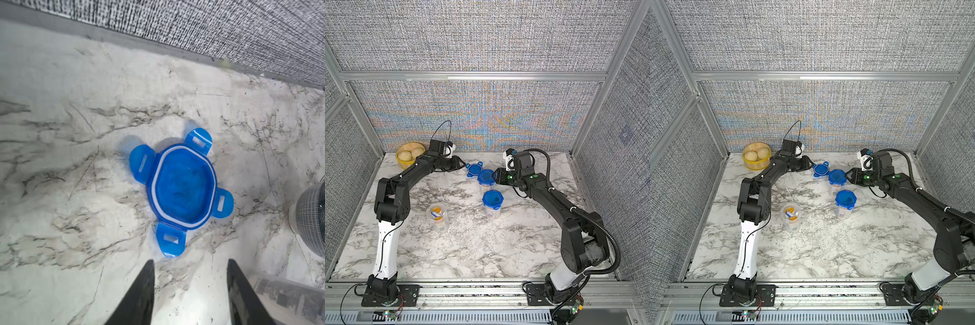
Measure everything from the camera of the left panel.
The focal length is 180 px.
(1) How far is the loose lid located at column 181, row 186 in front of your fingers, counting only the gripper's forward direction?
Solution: Approximately 98 millimeters.
